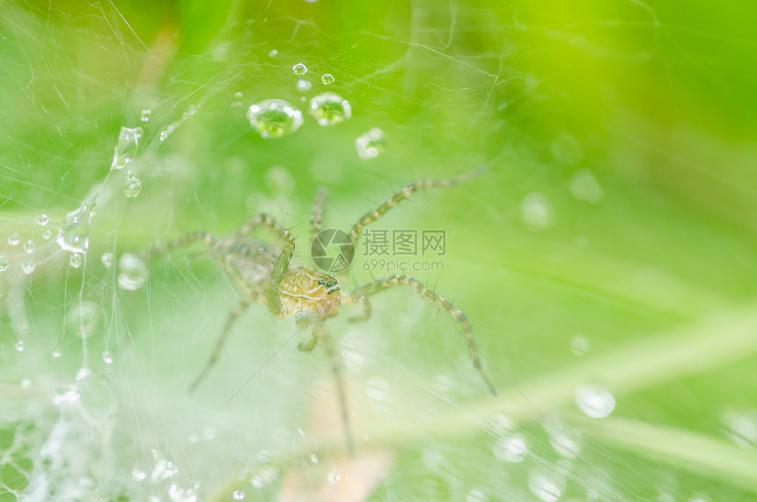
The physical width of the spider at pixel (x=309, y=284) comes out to 0.020 m.
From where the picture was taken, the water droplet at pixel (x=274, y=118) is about 0.045 m away.
